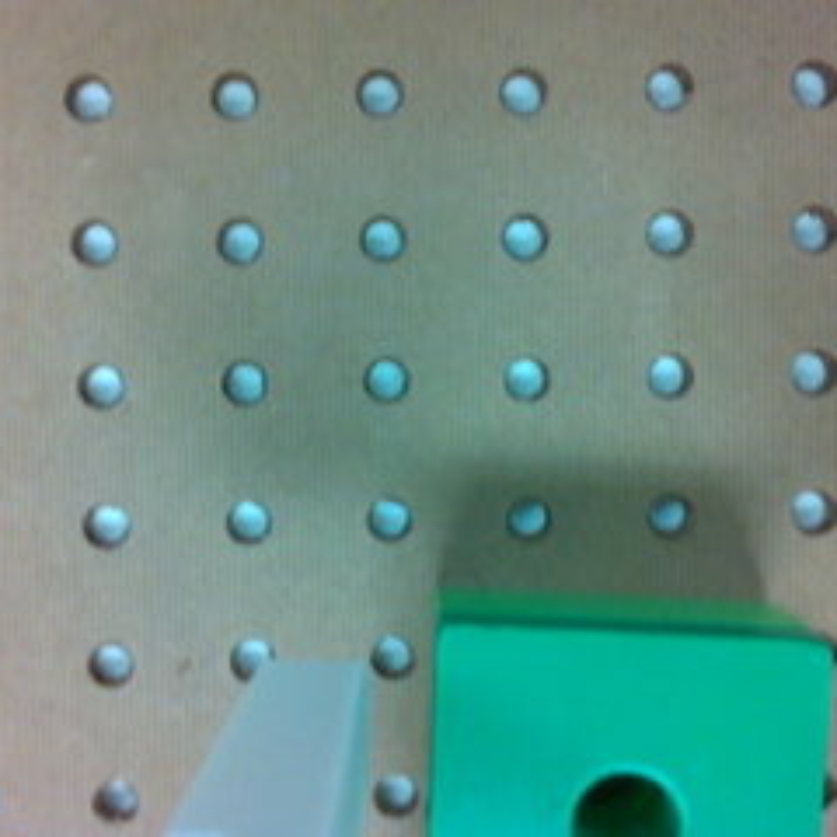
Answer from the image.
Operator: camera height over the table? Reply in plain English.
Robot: The camera is at 19.0 cm.
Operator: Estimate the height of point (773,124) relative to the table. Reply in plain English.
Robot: Its height is 0.0 cm.
